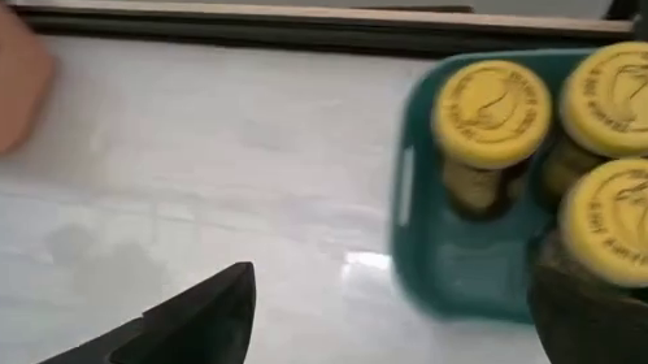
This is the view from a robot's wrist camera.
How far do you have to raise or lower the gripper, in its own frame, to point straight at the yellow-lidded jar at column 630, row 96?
In the end effector's frame, the vertical correction needed to align with the yellow-lidded jar at column 630, row 96 is 0.038 m up.

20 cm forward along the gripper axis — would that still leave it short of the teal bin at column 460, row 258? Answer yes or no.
No.

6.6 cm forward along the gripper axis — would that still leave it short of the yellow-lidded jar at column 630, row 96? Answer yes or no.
Yes.

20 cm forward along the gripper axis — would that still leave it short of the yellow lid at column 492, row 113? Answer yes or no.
No.

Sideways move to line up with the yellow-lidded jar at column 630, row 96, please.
The lateral offset of the yellow-lidded jar at column 630, row 96 from the gripper fingertips is 0.104 m right.

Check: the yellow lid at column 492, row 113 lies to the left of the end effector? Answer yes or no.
No.

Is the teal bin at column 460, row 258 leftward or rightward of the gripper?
Relative to the end effector, the teal bin at column 460, row 258 falls on the right.

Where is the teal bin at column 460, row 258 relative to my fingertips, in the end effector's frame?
The TCP reaches the teal bin at column 460, row 258 after a tool-frame translation of 0.058 m right, 0.072 m down and 0.151 m forward.

